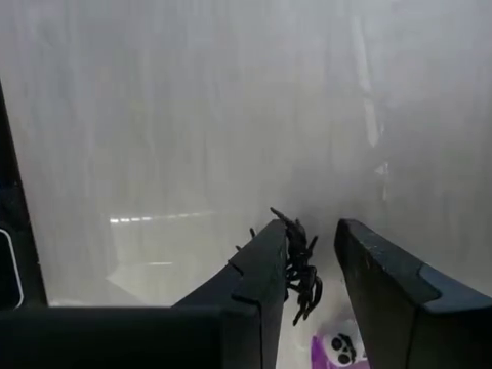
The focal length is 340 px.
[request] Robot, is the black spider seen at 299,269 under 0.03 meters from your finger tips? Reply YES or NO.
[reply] YES
